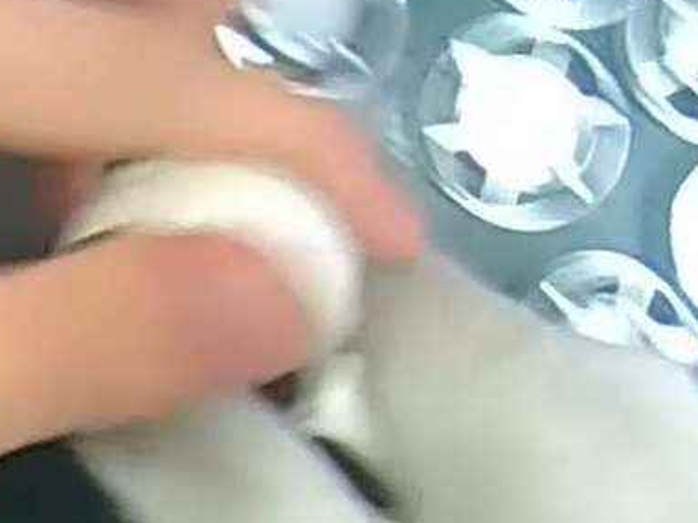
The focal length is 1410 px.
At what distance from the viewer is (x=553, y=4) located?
0.284 meters

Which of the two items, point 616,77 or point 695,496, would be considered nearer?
point 695,496

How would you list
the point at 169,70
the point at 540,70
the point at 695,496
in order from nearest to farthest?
the point at 169,70
the point at 695,496
the point at 540,70

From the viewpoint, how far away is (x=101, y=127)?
17.9 centimetres

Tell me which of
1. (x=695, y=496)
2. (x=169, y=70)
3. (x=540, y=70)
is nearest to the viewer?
(x=169, y=70)

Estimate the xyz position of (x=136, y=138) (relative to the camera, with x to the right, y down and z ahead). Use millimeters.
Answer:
(-27, -16, 180)

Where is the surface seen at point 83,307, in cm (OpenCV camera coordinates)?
(-3.1, 0.5, 16.2)

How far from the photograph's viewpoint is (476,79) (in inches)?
11.12

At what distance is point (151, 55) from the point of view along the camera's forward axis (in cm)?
17.8

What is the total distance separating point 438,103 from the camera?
0.282 m

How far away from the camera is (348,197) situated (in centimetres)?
18.6

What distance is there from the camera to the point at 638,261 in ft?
0.962

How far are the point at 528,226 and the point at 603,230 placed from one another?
0.016m

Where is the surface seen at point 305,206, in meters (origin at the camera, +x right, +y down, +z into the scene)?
(-0.006, -0.007, 0.183)

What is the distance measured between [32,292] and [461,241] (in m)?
0.136

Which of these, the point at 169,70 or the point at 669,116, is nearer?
the point at 169,70

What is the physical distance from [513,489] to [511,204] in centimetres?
10.6

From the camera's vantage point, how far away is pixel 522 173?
0.940 feet

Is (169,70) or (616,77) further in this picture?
(616,77)

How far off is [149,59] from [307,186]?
0.086 ft

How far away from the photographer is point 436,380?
193 millimetres
